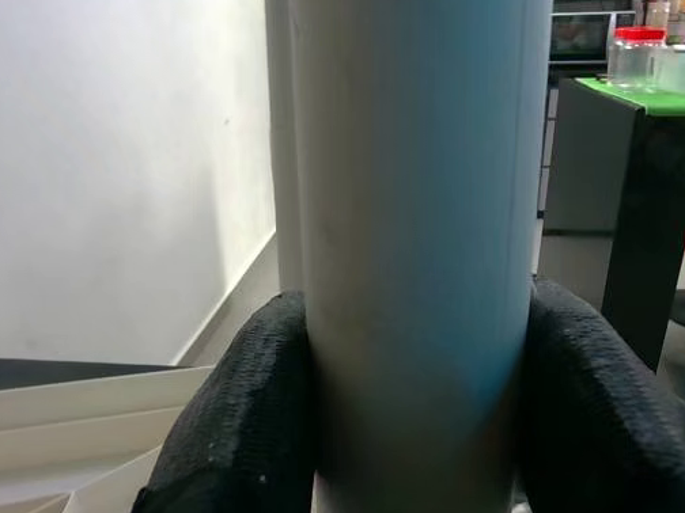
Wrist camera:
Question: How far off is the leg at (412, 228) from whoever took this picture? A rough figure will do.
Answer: The camera sees the leg at (412, 228) at a depth of 6 cm.

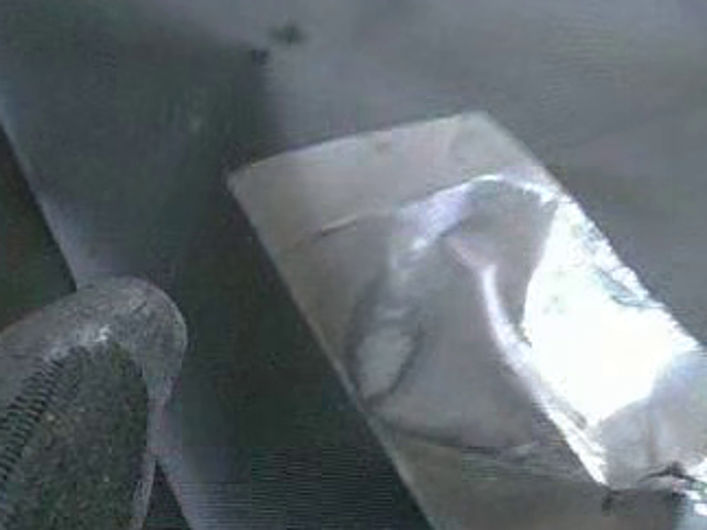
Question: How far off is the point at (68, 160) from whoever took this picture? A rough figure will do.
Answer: The camera sees the point at (68, 160) at a depth of 20 cm.

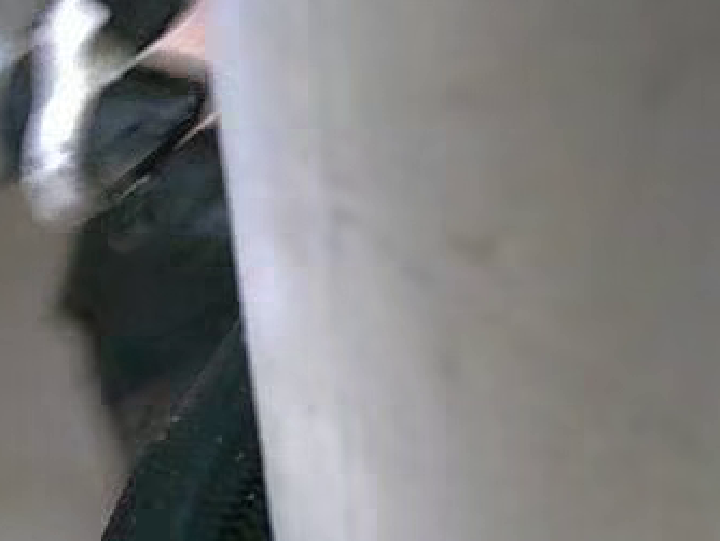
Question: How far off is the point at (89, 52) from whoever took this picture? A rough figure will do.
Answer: The camera sees the point at (89, 52) at a depth of 27 cm.

